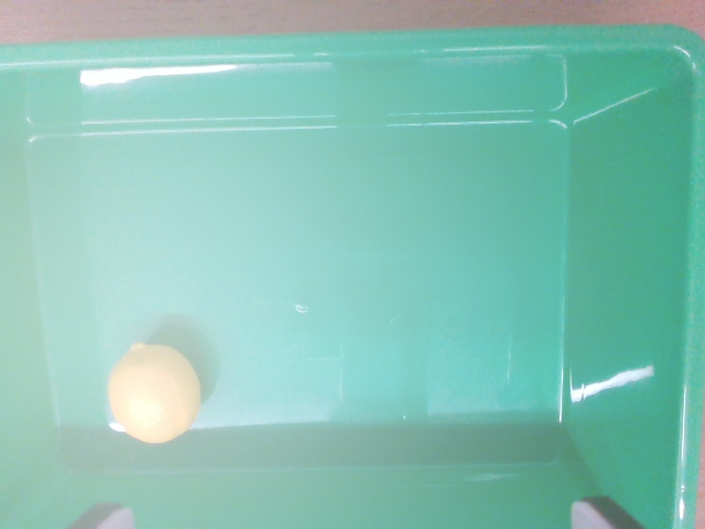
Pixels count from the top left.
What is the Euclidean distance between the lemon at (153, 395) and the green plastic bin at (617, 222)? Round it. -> About 28 cm
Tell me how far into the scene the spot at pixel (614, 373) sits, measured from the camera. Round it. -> About 38 cm
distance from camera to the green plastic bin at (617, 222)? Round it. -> About 37 cm
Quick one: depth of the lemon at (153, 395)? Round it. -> About 40 cm
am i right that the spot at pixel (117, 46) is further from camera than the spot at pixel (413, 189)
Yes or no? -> No
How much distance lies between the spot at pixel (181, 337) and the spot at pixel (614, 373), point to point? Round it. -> About 27 cm
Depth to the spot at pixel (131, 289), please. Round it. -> About 45 cm
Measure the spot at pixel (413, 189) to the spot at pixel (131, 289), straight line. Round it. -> About 20 cm
